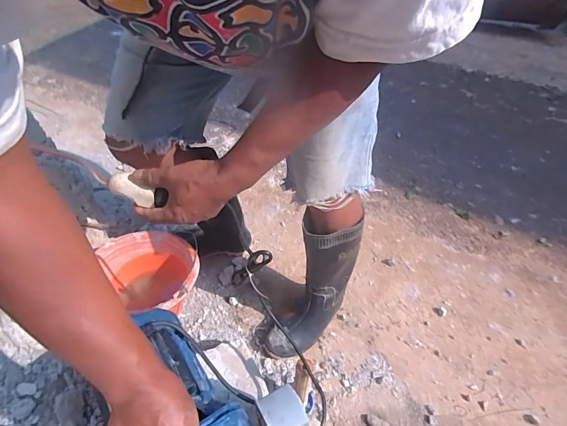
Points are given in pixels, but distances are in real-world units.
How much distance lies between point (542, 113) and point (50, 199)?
2150mm

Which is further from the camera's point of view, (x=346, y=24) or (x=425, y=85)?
(x=425, y=85)

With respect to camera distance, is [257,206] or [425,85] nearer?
[257,206]

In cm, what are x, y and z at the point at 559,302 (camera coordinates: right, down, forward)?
(81.8, 26.4, 102.7)

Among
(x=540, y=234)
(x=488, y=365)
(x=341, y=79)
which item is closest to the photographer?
(x=341, y=79)

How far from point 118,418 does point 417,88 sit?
1.92m

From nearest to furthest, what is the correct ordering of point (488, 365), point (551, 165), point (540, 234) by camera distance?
point (488, 365)
point (540, 234)
point (551, 165)

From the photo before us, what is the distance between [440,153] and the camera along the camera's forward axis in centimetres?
148.8

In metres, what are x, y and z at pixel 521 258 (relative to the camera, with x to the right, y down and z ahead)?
(0.780, 0.147, 1.137)

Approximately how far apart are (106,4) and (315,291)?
0.67 m

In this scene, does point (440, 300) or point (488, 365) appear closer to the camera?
point (488, 365)

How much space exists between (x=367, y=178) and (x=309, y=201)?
118mm

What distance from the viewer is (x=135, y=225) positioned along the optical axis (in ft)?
3.84

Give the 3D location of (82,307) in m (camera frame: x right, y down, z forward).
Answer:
(-0.168, 0.079, 0.290)

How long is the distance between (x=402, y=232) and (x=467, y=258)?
0.714ft

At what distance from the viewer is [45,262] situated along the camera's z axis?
27.2cm

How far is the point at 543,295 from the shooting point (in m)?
1.05

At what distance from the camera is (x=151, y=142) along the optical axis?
2.108 feet

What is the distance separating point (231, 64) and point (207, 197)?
15.5 cm

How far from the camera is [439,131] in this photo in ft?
5.35

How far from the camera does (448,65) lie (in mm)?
2022

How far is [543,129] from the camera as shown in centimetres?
167.4

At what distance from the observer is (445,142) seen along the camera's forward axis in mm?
1563
